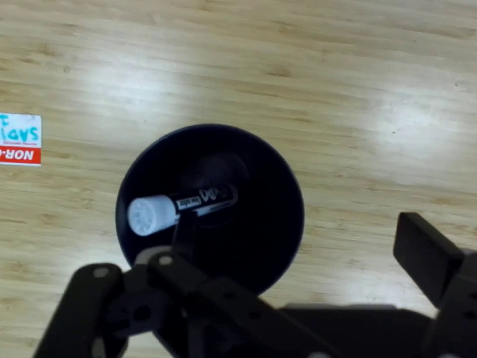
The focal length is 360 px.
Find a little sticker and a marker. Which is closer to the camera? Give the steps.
Little sticker: pixel (7, 138), depth: about 27.3 cm
Marker: pixel (191, 201), depth: about 20.1 cm
Compare the depths: 20.1 < 27.3
Closer to the camera: marker
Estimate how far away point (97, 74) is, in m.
0.271
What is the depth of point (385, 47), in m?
0.282
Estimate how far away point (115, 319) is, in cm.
10.9
